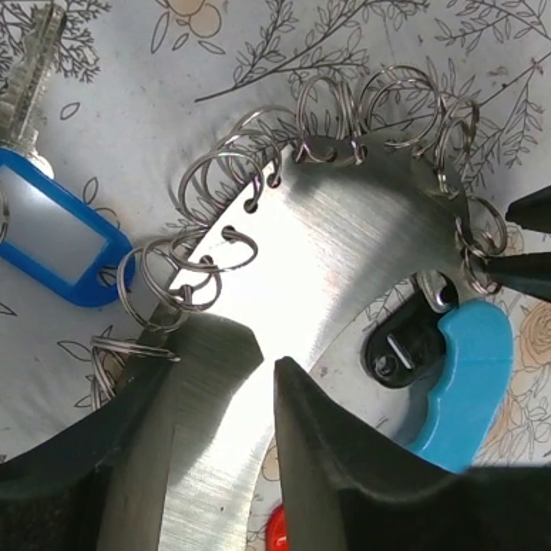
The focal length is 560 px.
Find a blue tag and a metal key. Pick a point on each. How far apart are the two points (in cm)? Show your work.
Blue tag: pixel (59, 239), depth ≈ 13.5 cm
Metal key: pixel (9, 128), depth ≈ 12.8 cm
Offset across the image ≈ 2.7 cm
Depth offset = 13.5 - 12.8 = 0.7 cm
Distance = sqrt(offset across the image^2 + depth offset^2) = sqrt(2.7^2 + 0.7^2) = 2.8 cm
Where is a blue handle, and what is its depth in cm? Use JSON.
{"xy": [467, 395], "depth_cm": 18.3}
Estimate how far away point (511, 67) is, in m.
0.177
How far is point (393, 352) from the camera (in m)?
0.180
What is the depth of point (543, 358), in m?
0.209
